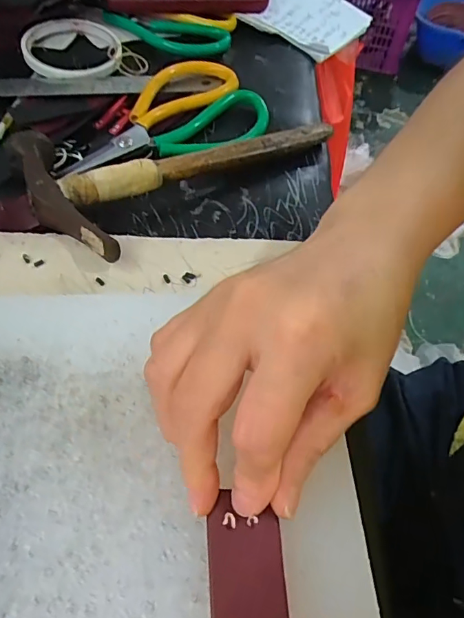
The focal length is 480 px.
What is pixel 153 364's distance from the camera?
17.7cm

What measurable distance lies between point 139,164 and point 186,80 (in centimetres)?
14.1

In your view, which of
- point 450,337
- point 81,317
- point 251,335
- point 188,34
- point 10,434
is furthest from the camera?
point 450,337

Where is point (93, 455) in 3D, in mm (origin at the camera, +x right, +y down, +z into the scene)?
(-58, 61, 200)

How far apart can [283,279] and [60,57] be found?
0.386 meters

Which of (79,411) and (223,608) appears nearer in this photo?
(223,608)

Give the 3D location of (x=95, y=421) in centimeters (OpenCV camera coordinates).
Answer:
(-6.0, 4.9, 20.8)

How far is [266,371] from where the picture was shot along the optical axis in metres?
0.157

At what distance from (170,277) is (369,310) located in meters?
0.136

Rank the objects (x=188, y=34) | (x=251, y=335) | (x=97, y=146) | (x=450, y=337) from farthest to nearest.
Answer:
(x=450, y=337) > (x=188, y=34) > (x=97, y=146) > (x=251, y=335)

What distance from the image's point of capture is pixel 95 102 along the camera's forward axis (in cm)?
40.0

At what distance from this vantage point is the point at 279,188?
0.361 m

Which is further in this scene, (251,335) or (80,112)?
(80,112)

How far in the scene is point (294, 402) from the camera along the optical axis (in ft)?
0.512

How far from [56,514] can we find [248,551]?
0.076m

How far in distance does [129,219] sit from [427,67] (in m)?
2.100

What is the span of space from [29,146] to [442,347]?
107.8 cm

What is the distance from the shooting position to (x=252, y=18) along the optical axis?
1.593 feet

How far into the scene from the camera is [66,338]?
230mm

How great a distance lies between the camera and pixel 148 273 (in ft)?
0.914

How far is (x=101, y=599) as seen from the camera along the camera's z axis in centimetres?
17.2

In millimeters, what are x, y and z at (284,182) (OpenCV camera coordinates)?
(40, -97, 366)

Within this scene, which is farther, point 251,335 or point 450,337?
point 450,337
